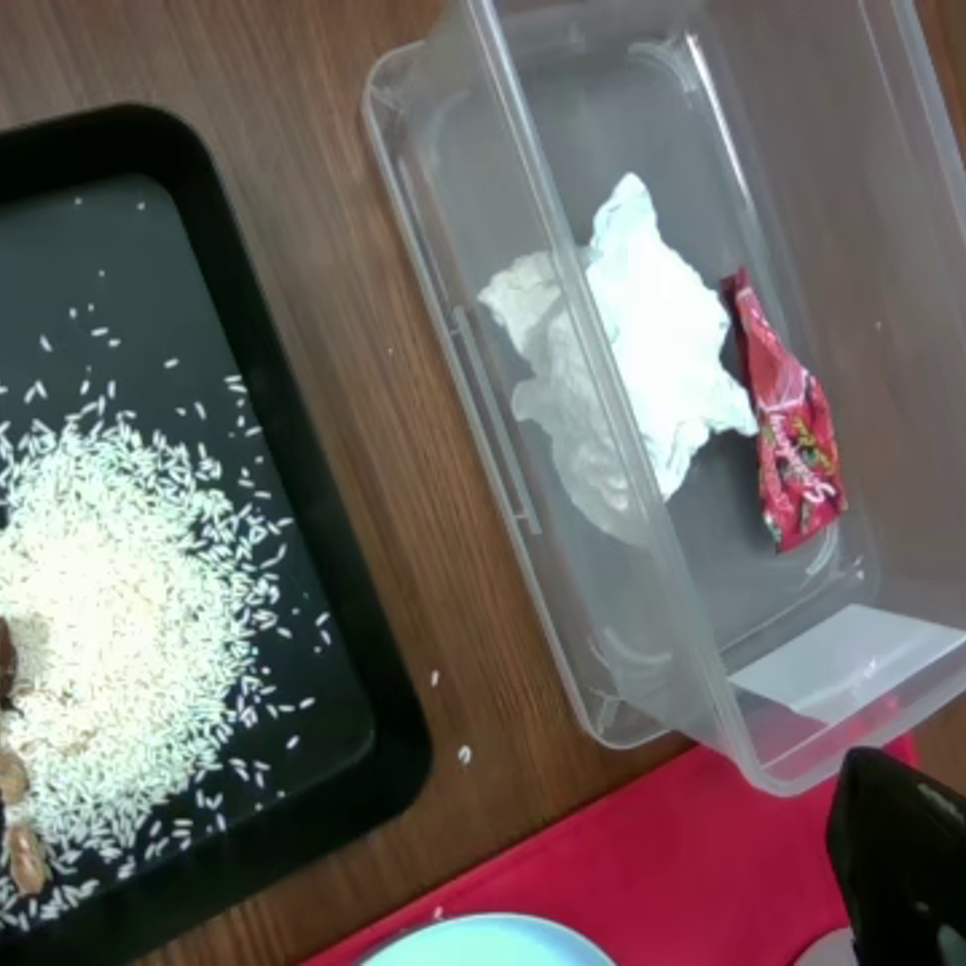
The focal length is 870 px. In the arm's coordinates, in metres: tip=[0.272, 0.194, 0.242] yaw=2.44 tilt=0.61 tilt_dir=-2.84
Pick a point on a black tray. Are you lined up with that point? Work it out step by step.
Black tray: pixel (46, 218)
Where the gripper would land if it went straight down: (177, 598)
Error right in the picture: about -0.051 m
Error up in the picture: about 0.143 m
Picture right, in the arm's axes = (cos(yaw), sin(yaw)) = (cos(2.44), sin(2.44)) = (-0.764, 0.645)
Picture up, in the arm's axes = (-sin(yaw), cos(yaw)) = (-0.645, -0.764)
Move = error right * picture right + error up * picture up = -0.051 * (-0.764, 0.645) + 0.143 * (-0.645, -0.764) = (-0.053, -0.142) m
Target = tip + move = (0.272, 0.194) + (-0.053, -0.142) = (0.219, 0.052) m
Distance to move = sqrt((-0.053)^2 + (-0.142)^2) = 0.152 m
Lined up (within 0.02 m)? 0.152 >= 0.02, so no
